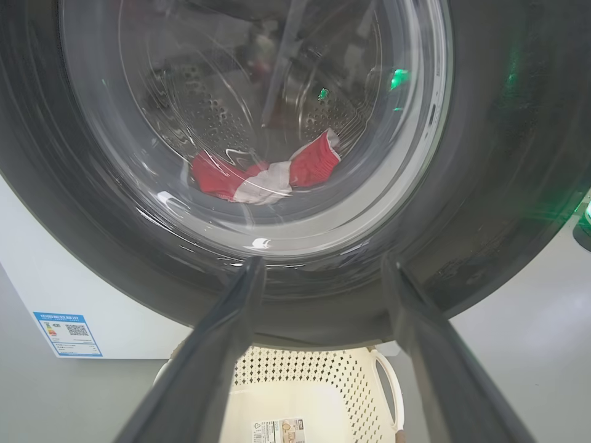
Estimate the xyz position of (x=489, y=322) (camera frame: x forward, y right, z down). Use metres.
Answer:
(0.696, 0.491, 0.256)

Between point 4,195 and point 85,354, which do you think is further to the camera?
point 85,354

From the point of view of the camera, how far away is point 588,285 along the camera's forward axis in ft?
2.816

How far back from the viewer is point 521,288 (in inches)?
32.13

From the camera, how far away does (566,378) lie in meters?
0.572

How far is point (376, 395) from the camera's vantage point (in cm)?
40.1

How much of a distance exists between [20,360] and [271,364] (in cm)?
43.1

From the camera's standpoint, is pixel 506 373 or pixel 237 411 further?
pixel 506 373

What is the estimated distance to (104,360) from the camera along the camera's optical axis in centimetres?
53.2

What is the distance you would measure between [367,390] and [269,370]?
6.67 inches

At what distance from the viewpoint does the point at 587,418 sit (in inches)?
19.65

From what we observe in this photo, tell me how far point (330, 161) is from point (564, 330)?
81.7cm

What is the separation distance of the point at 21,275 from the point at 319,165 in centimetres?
40.7

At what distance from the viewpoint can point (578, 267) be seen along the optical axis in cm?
94.2

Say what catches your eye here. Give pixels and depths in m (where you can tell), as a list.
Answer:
- door glass (237, 111)
- white washing machine (4, 258)
- blue label (68, 333): 0.464 m

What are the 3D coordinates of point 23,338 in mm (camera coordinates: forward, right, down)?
(552, -492, 210)

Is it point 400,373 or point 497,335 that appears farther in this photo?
point 497,335

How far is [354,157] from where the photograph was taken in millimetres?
357
